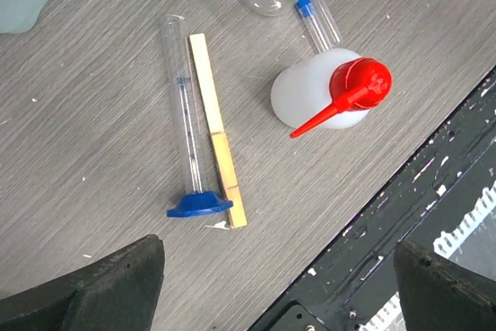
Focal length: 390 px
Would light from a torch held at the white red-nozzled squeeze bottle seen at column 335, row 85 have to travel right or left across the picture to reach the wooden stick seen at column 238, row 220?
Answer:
Left.
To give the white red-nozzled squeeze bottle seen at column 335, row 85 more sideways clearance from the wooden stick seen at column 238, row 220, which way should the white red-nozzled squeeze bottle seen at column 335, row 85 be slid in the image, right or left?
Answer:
Right.
